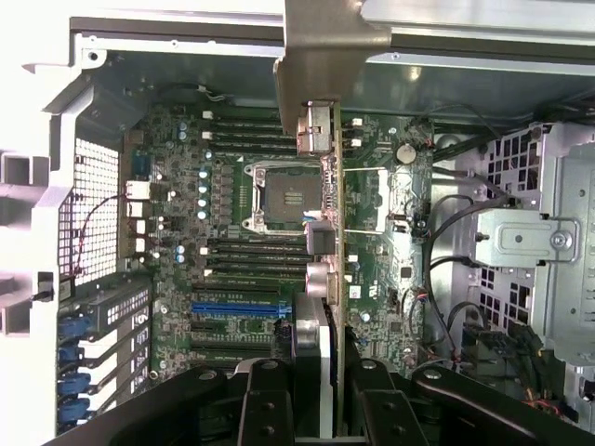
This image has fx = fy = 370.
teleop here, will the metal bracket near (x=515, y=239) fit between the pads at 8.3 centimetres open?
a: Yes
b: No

a

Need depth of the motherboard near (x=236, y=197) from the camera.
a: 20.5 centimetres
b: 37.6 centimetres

b

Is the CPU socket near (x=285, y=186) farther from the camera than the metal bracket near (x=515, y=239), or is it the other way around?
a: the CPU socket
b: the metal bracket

a

